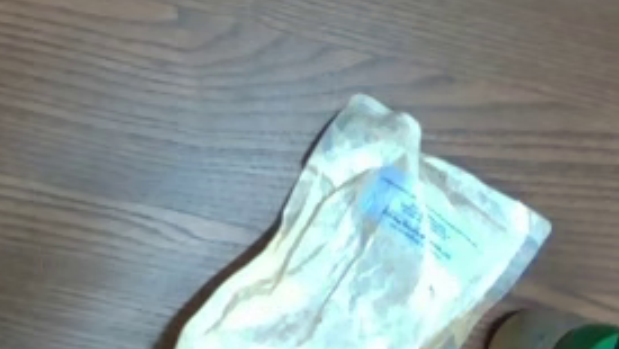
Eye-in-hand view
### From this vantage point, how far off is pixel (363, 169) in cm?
45.4 cm.

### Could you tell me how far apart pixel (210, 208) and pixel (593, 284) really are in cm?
25.7 cm.

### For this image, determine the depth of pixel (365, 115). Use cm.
47.2 cm.

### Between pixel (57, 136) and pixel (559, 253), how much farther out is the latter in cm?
9.8 cm.

